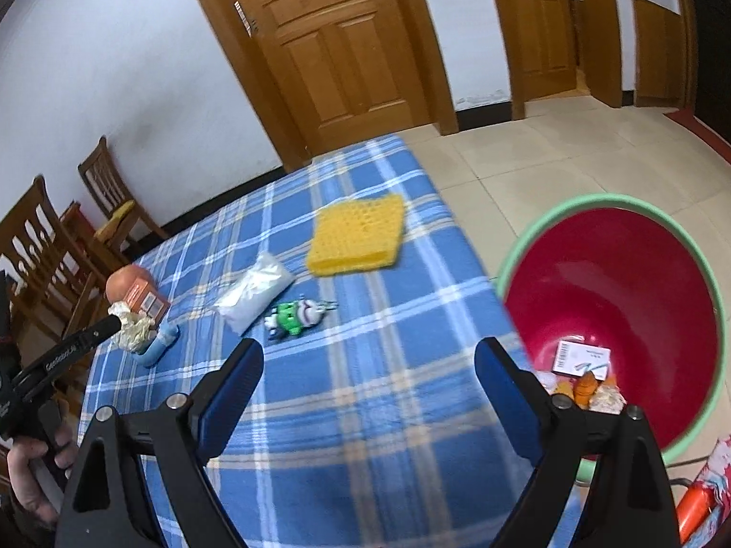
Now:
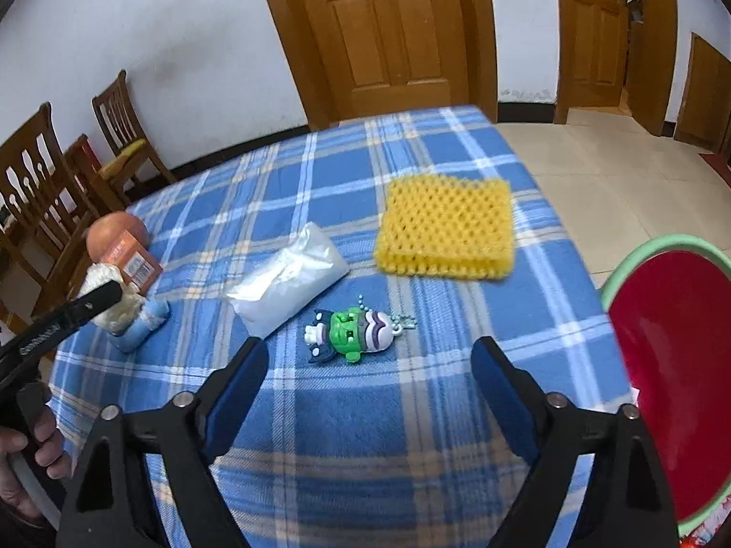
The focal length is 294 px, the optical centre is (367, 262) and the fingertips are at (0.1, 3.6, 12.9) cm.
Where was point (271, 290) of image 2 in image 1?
[242, 298]
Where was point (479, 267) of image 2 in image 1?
[375, 260]
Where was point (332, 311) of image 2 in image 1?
[280, 304]
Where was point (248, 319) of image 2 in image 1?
[230, 319]
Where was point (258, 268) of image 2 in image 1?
[233, 286]
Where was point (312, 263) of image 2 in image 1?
[266, 277]
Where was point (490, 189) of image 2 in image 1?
[387, 203]
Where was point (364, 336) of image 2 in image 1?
[299, 315]
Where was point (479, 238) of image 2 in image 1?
[374, 240]
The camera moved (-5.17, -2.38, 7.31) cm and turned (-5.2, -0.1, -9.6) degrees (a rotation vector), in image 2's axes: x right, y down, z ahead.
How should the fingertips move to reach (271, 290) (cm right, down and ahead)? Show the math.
Match in image 1: (242, 298)
Lens distortion: small
Without the rotation = (242, 298) rotated by (5.2, 0.1, 9.6) degrees = (241, 250)
Disparity in y = 250 - 290 = -40 px
Pixels from centre = 250 - 262 = -12 px
Depth = (focal length * move down - pixels from centre * move ahead) / disparity = (294 * (-2.38) - (-12) * 7.31) / (-40) = (-699.72 - (-87.72)) / (-40) = -612 / (-40) = 15.3 cm
Right of the camera: about -5.2 cm
Down from the camera: about 1.6 cm
From the fingertips = (right, down, depth) - fingertips = (-5.2, 1.6, 15.3) - (0.1, 3.6, 12.9) = (-5.3, -2.0, 2.4) cm
Would the fingertips close on that exact spot? no
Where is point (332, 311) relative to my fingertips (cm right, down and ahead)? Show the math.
Match in image 1: (280, 304)
Lens distortion: small
Without the rotation = (280, 304) rotated by (5.2, 0.1, 9.6) degrees = (278, 262)
Disparity in x = 278 - 332 = -54 px
Pixels from centre = 278 - 367 = -89 px
Depth = (focal length * move right - pixels from centre * move ahead) / disparity = (294 * (-5.17) - (-89) * 7.31) / (-54) = (-1519.98 - (-650.59)) / (-54) = -869.39 / (-54) = 16.1 cm
Right of the camera = (x - centre x) * depth / focal length = (332 - 367) * 16.1 / 294 = -1.9 cm
Down from the camera = (y - centre y) * depth / focal length = (311 - 262) * 16.1 / 294 = 2.7 cm
From the fingertips = (right, down, depth) - fingertips = (-1.9, 2.7, 16.1) - (0.1, 3.6, 12.9) = (-2.0, -0.9, 3.2) cm
Would the fingertips close on that exact spot? no
